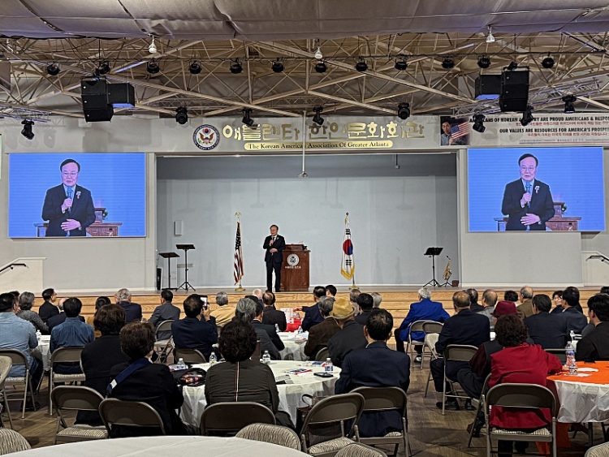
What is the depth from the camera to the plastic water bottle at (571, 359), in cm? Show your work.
Edge pixels: (568, 341), (572, 374)
Real size across the line of sight ~ 26.8 cm
Apparent size = sqrt((572 - 568)**2 + (374 - 341)**2) = 33 px
Focal length ~ 710 px
Depth = focal length * real size / apparent size = 710 * 26.8 / 33 = 576.6 cm
